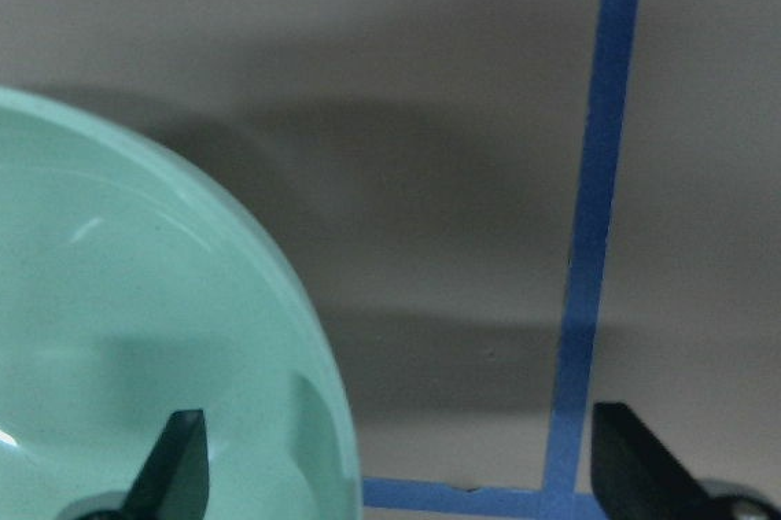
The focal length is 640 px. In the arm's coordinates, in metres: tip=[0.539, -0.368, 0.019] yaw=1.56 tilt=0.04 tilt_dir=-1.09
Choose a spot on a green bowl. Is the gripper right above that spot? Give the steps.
Green bowl: pixel (92, 292)
Where the gripper would land: (392, 386)
Offset right in the image ≈ -0.080 m
Offset up in the image ≈ 0.030 m
Image right, in the arm's axes = (cos(yaw), sin(yaw)) = (cos(1.56), sin(1.56)) = (0.011, 1.000)
Image up, in the arm's axes = (-sin(yaw), cos(yaw)) = (-1.000, 0.011)
Move = offset right × image right + offset up × image up = -0.080 × (0.011, 1.000) + 0.030 × (-1.000, 0.011) = (-0.031, -0.080) m
Target = tip + move = (0.539, -0.368) + (-0.031, -0.080) = (0.508, -0.448) m
Distance to move = √((-0.031)² + (-0.080)²) = 0.086 m
Lined up (within 0.02 m)? 0.086 ≥ 0.02, so no
